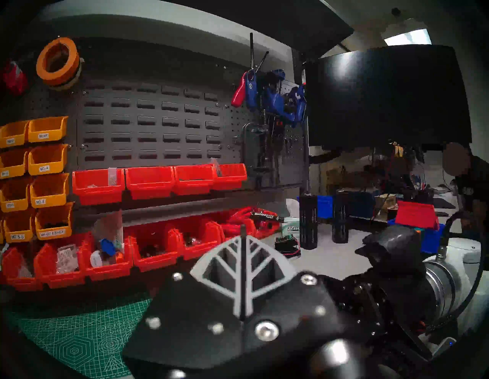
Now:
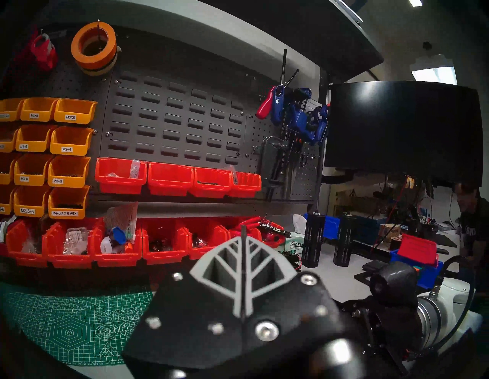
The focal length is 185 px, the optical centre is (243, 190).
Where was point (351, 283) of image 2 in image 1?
[351, 259]
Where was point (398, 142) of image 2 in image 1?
[380, 110]
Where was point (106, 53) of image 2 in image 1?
[69, 66]
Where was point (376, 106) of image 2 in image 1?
[353, 77]
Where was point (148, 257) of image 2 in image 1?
[141, 264]
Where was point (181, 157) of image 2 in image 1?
[161, 158]
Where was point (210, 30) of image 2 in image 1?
[173, 26]
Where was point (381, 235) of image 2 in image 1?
[377, 206]
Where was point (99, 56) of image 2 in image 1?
[63, 70]
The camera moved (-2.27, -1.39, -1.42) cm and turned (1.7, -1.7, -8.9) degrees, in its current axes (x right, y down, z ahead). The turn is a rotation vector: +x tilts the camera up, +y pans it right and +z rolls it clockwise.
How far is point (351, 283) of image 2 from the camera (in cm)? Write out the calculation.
In image 1: (351, 259)
Lens distortion: too large to triangulate
Depth ≈ 56.1 cm
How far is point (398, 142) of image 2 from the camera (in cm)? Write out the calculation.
In image 1: (380, 110)
Lens distortion: too large to triangulate
Depth ≈ 58.5 cm
